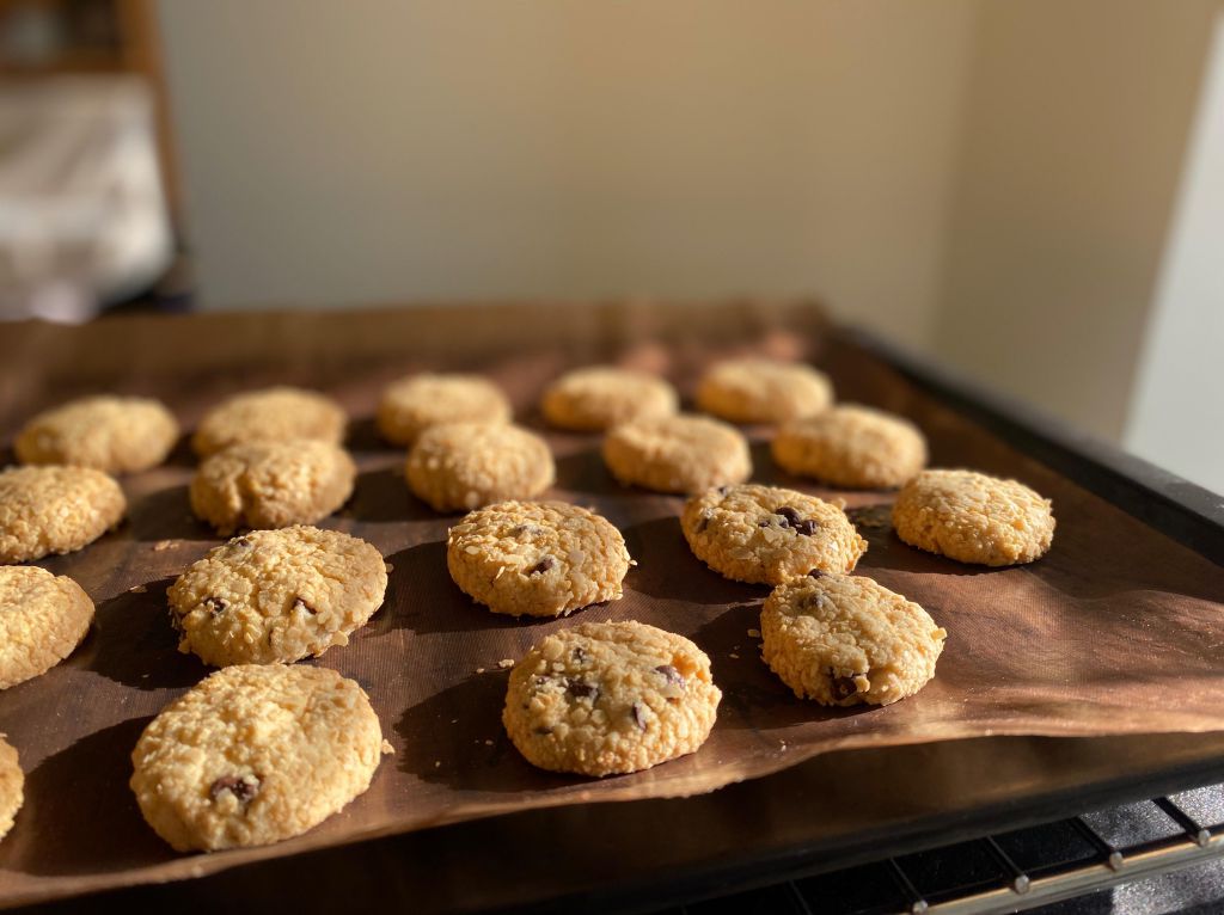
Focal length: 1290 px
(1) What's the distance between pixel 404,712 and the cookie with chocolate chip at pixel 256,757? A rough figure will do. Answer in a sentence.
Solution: It comes to 4 centimetres.
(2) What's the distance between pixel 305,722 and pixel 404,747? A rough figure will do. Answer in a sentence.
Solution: It comes to 2 centimetres.
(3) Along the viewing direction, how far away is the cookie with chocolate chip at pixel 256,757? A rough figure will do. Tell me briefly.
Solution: Around 27 centimetres.
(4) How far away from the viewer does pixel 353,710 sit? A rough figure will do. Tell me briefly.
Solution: Maybe 28 centimetres.
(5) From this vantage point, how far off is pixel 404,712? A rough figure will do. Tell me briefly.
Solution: 30 centimetres, roughly.
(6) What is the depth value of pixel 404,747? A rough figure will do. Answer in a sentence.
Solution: It's about 29 centimetres away.
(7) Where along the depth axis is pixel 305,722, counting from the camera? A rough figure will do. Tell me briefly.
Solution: About 28 centimetres.
